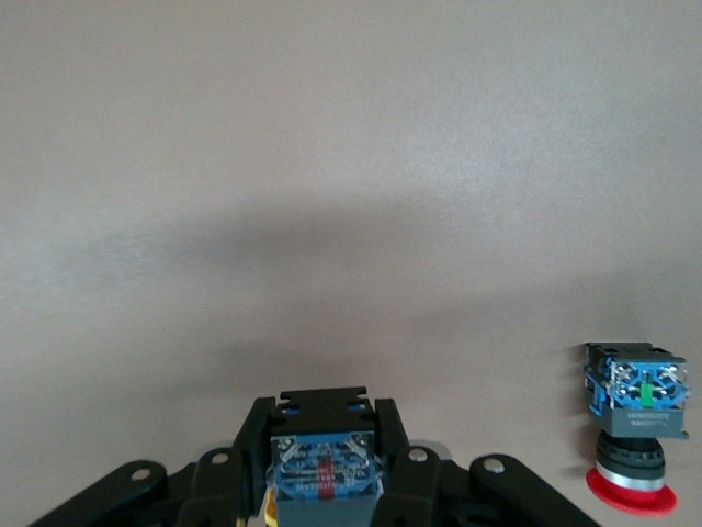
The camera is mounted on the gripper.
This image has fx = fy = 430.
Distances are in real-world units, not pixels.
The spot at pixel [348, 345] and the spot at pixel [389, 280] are 43 millimeters apart.
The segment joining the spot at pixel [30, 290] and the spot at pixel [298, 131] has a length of 182 millimeters.
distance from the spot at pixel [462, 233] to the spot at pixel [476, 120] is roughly 57 millimeters
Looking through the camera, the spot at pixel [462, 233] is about 220 millimeters away.
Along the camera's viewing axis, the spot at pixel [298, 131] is 218 millimeters out.
